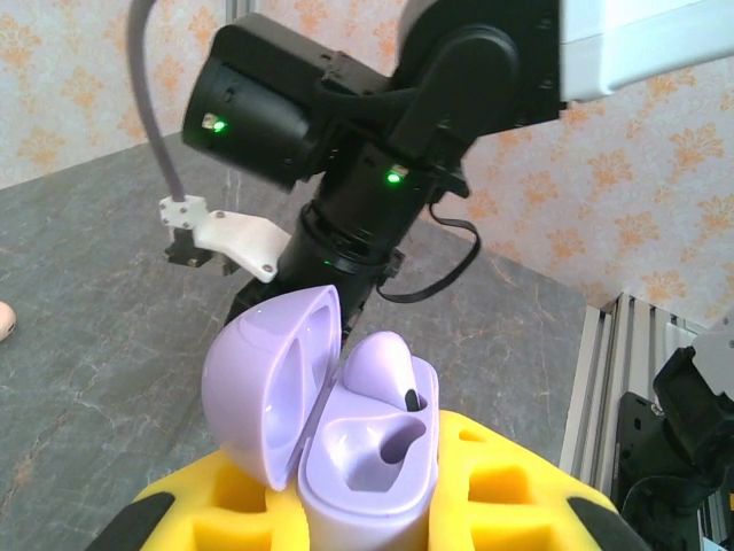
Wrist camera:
Work out how far the spot at pixel (685, 176) is from the camera's viewpoint.
(A) 563 mm (B) 2013 mm (C) 1065 mm (D) 3807 mm
Answer: A
So how far away from us is the spot at pixel (163, 398) in this picture?
(A) 690 mm (B) 385 mm
Answer: B
What's the camera depth reading for the spot at pixel (556, 452)?
(A) 42 mm (B) 426 mm (C) 196 mm (D) 90 mm
Answer: B
Between the spot at pixel (408, 486) and the spot at pixel (556, 452), how far is it?
(A) 429 mm (B) 248 mm (C) 143 mm
Answer: A
Which is more close to camera, the spot at pixel (408, 486) or the spot at pixel (638, 444)?
(A) the spot at pixel (638, 444) (B) the spot at pixel (408, 486)
Answer: B
Give the depth of the spot at pixel (272, 183) relative to the camera.
(A) 227 mm (B) 438 mm (C) 844 mm
Answer: A
Camera distance of the spot at pixel (395, 484)?
(A) 31 mm (B) 8 mm (C) 16 mm (D) 62 mm
Answer: D
